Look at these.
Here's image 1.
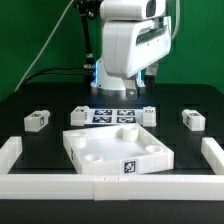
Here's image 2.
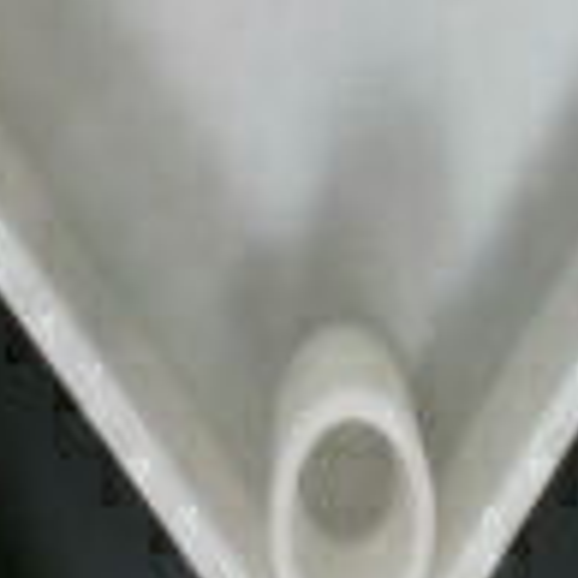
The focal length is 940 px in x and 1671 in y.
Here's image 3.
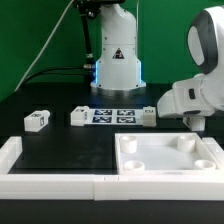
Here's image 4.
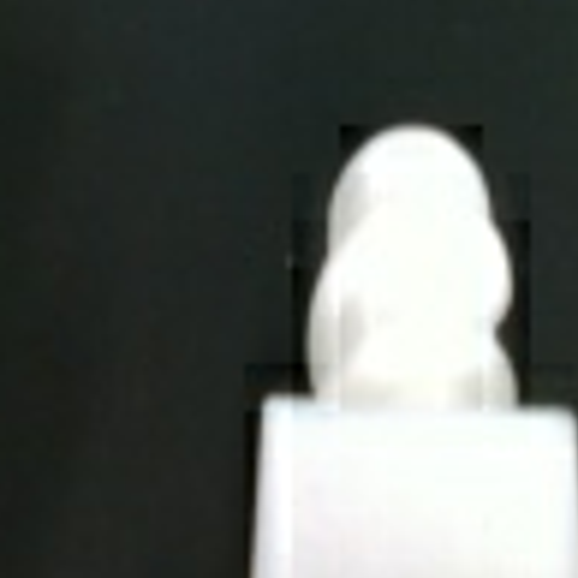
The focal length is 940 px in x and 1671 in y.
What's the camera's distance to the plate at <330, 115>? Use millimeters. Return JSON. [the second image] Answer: {"result_mm": 198}
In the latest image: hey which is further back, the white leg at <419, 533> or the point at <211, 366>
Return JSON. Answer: {"result": "point at <211, 366>"}
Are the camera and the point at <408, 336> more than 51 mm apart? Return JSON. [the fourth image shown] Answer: {"result": true}
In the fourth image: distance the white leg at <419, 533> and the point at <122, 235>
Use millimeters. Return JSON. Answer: {"result_mm": 69}
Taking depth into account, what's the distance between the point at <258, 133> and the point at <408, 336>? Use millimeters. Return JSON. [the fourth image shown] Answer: {"result_mm": 55}
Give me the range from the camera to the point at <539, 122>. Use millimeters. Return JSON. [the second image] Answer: {"result_mm": 199}
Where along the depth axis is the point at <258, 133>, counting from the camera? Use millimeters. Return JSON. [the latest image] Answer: {"result_mm": 146}
